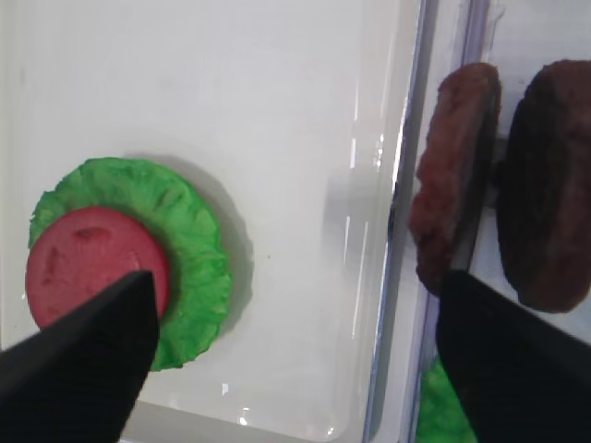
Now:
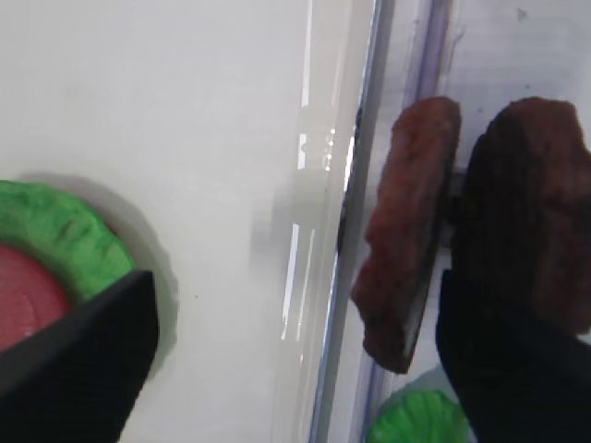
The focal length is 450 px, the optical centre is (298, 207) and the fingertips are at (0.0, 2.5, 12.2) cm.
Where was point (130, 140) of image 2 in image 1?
[214, 123]
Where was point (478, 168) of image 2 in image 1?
[517, 129]
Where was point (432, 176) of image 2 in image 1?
[472, 121]
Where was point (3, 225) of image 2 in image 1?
[112, 195]
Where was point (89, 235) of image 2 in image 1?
[182, 201]
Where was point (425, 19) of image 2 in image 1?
[467, 3]
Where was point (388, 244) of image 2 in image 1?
[436, 177]
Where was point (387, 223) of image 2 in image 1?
[434, 161]
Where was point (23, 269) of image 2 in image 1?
[130, 230]
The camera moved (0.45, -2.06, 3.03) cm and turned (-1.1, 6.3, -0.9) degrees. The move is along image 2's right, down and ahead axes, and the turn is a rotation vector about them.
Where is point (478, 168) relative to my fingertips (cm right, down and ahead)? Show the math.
Same point in image 1: (517, 129)
Lens distortion: small
With the camera's turn undone = (517, 129) rotated by (1.1, -6.3, 0.9) degrees = (460, 127)
Parallax in y = 127 − 168 = -41 px
Pixels from centre = 127 − 207 = -80 px
Depth = (focal length × move down − pixels from centre × move ahead) / parallax = (450 × (-2.06) − (-80) × 3.03) / (-41) = (-927 − (-242.4)) / (-41) = -684.6 / (-41) = 16.7 cm
Right of the camera = (x − centre x) × depth / focal length = (478 − 298) × 16.7 / 450 = 6.7 cm
Down from the camera = (y − centre y) × depth / focal length = (168 − 207) × 16.7 / 450 = -1.4 cm
From the fingertips = (right, down, depth) − fingertips = (6.7, -1.4, 16.7) − (0.0, 2.5, 12.2) = (6.7, -3.9, 4.5) cm
Is that point where the fingertips would close? no
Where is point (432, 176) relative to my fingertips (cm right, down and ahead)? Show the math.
Same point in image 1: (472, 121)
Lens distortion: small
With the camera's turn undone = (472, 121) rotated by (1.1, -6.3, 0.9) degrees = (419, 117)
Parallax in y = 117 − 176 = -59 px
Pixels from centre = 117 − 207 = -90 px
Depth = (focal length × move down − pixels from centre × move ahead) / parallax = (450 × (-2.06) − (-90) × 3.03) / (-59) = (-927 − (-272.7)) / (-59) = -654.3 / (-59) = 11.1 cm
Right of the camera = (x − centre x) × depth / focal length = (432 − 298) × 11.1 / 450 = 3.3 cm
Down from the camera = (y − centre y) × depth / focal length = (176 − 207) × 11.1 / 450 = -0.8 cm
From the fingertips = (right, down, depth) − fingertips = (3.3, -0.8, 11.1) − (0.0, 2.5, 12.2) = (3.3, -3.3, -1.1) cm
Is that point where the fingertips would close? no
